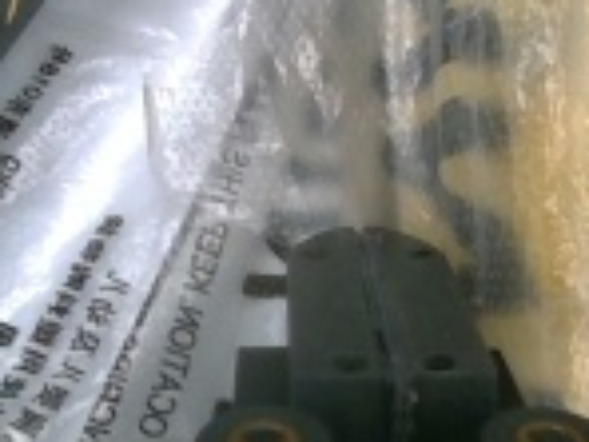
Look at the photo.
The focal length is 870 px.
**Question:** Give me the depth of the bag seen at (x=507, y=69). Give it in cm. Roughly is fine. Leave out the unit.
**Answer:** 11

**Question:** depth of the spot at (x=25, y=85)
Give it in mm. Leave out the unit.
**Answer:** 118

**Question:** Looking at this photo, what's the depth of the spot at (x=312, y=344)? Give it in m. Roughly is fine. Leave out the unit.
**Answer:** 0.08

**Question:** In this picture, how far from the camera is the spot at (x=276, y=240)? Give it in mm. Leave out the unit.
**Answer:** 99

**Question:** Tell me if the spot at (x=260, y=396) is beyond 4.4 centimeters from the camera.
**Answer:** yes

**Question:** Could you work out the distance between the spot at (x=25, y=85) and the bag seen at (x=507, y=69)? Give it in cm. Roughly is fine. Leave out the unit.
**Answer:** 6

